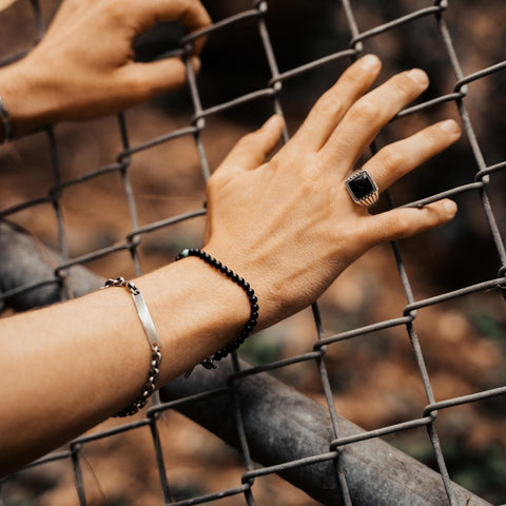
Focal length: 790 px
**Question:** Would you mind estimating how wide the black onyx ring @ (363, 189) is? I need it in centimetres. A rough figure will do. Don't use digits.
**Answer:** two centimetres

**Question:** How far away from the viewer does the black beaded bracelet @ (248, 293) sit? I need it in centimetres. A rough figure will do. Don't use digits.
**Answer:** forty-eight centimetres

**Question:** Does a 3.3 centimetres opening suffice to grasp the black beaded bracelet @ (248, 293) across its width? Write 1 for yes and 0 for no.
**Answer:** 0

